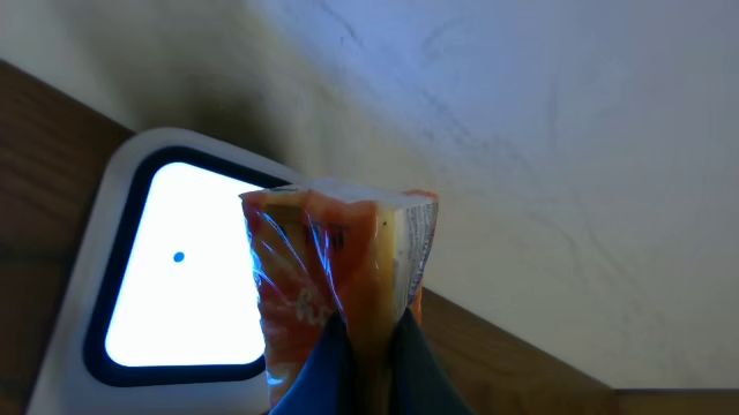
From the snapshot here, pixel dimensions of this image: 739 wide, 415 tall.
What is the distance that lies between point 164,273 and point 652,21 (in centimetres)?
20.4

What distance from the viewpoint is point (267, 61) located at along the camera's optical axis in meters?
0.174

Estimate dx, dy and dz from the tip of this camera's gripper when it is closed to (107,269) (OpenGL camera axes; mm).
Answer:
(-85, 14, -28)

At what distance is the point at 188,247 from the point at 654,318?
1.439 feet

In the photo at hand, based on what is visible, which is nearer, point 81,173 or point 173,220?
point 173,220

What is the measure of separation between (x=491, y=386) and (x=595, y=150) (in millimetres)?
299

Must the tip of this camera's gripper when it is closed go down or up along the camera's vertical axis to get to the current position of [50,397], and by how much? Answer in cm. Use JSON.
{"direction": "down", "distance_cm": 2.4}

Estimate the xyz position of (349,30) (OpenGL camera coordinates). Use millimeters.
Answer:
(-7, 73, -156)

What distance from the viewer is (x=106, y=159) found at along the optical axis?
204 millimetres

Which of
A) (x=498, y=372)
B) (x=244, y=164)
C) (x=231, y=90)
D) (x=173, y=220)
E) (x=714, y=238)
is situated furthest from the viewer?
(x=498, y=372)

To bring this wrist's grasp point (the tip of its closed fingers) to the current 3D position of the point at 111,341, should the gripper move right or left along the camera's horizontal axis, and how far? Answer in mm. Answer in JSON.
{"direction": "left", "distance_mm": 84}

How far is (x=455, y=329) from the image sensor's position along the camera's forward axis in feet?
1.259

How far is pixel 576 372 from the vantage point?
0.571 meters

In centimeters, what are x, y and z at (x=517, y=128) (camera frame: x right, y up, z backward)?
(7.7, 3.9, -18.9)

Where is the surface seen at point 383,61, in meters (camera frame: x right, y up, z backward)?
(0.008, 0.064, -0.167)

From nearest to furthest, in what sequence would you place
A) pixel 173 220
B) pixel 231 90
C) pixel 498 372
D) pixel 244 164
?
1. pixel 173 220
2. pixel 244 164
3. pixel 231 90
4. pixel 498 372

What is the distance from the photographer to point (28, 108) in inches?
7.31

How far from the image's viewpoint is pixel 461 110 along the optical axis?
184mm

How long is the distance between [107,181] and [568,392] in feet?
2.023

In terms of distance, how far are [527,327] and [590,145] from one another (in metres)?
0.315

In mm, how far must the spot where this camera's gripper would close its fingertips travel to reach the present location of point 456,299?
316

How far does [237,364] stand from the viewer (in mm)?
152

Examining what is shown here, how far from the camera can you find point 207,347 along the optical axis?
0.473 ft

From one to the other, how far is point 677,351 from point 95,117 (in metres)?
0.622

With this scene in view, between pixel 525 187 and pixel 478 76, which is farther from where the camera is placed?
pixel 525 187

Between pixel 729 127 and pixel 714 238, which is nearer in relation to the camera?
pixel 729 127

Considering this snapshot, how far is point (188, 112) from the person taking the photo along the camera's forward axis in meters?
0.206
